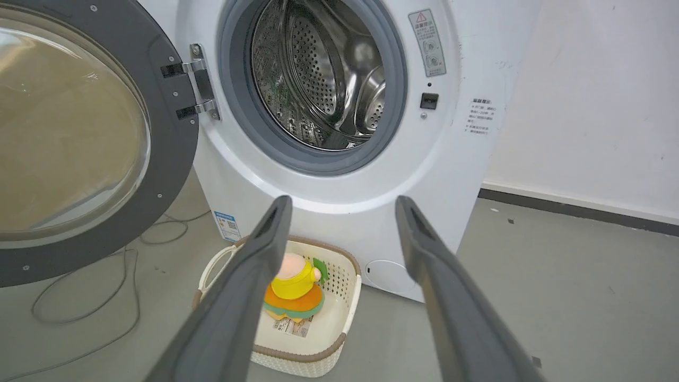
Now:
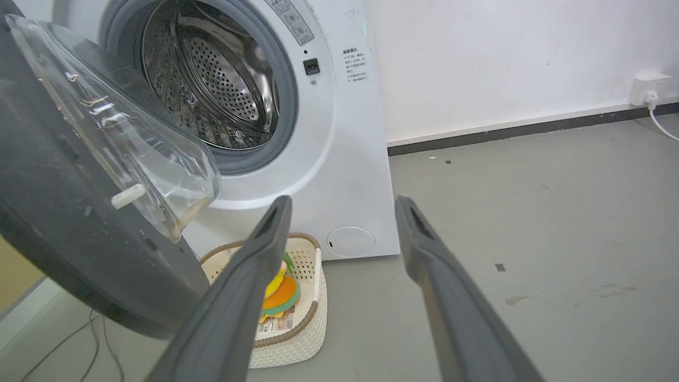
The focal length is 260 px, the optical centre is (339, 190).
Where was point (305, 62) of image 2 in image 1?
[424, 95]
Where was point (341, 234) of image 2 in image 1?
[383, 265]
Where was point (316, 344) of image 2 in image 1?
[326, 368]
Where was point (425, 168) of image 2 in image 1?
[483, 218]
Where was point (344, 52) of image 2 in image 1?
[474, 100]
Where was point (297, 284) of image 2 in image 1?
[323, 296]
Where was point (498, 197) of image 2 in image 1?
[556, 281]
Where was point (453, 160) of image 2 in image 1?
[516, 221]
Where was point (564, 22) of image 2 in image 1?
out of view
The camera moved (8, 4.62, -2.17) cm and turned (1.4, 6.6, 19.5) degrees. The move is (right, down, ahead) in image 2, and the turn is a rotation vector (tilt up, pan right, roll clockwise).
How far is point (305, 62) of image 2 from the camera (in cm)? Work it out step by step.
In image 1: (424, 95)
Lens distortion: small
Corrected for the turn = (424, 95) rotated by (-1.4, -6.6, -19.5) degrees = (358, 87)
Shift in x = 358 - 305 = 53 px
Pixels from centre = 358 - 339 = 19 px
Depth = (focal length × move right - pixels from centre × move ahead) / shift = (260 × 8 - 19 × (-2.17)) / 53 = (2080 - (-41.23)) / 53 = 2121.23 / 53 = 40.0 cm
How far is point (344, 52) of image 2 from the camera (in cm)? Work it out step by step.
In image 1: (474, 100)
Lens distortion: small
Corrected for the turn = (474, 100) rotated by (-1.4, -6.6, -19.5) degrees = (403, 78)
Shift in x = 403 - 344 = 59 px
Pixels from centre = 403 - 339 = 64 px
Depth = (focal length × move right - pixels from centre × move ahead) / shift = (260 × 8 - 64 × (-2.17)) / 59 = (2080 - (-138.88)) / 59 = 2218.88 / 59 = 37.6 cm
